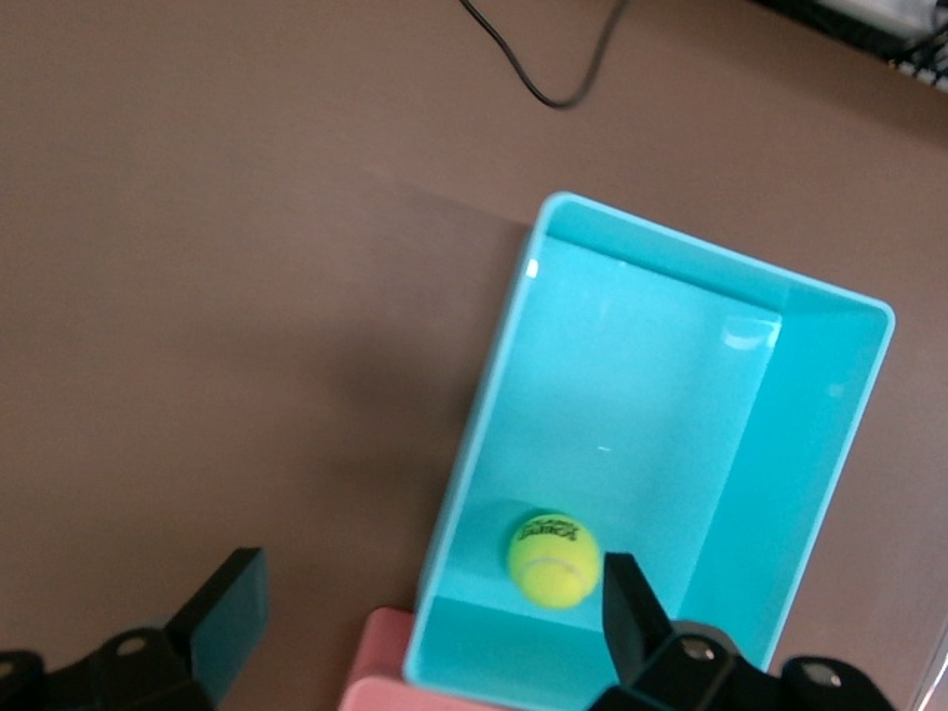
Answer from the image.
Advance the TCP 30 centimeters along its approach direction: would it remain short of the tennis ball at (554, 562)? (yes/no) No
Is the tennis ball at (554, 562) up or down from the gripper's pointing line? down
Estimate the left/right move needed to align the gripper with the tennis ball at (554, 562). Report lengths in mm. right: 66
